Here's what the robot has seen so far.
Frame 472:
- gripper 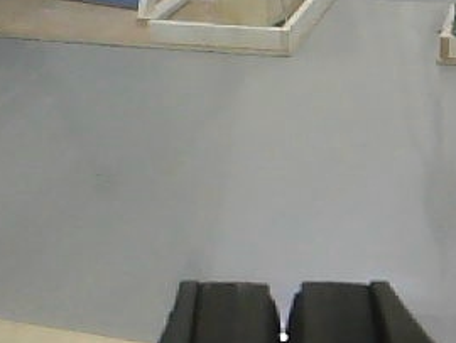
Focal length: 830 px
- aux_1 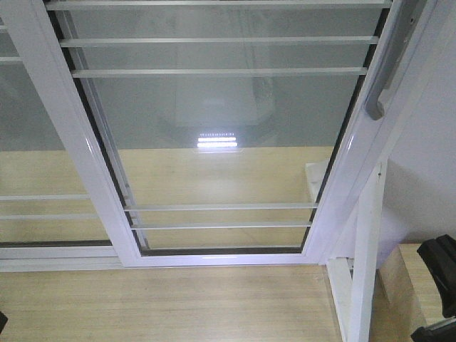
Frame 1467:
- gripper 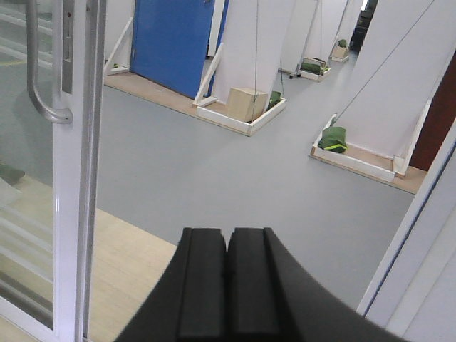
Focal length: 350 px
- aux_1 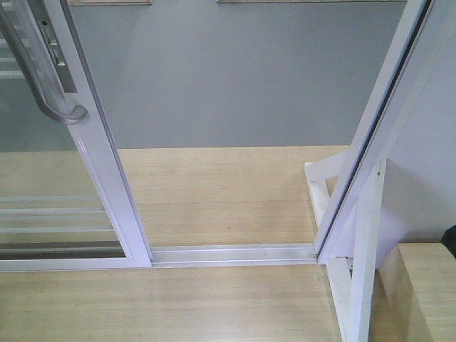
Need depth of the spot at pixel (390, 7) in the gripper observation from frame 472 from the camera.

~512 millimetres

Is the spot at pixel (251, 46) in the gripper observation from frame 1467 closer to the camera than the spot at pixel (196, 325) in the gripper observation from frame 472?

no

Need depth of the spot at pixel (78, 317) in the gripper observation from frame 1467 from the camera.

~961 millimetres

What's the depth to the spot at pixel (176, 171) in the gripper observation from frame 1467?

~2188 millimetres

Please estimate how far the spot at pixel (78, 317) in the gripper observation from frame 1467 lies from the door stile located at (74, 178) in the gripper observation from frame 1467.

~439 millimetres

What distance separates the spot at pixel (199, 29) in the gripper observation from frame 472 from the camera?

~556 millimetres

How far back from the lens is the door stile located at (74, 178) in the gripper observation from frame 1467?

~770 millimetres

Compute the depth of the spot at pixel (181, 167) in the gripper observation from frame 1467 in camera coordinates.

~2256 millimetres

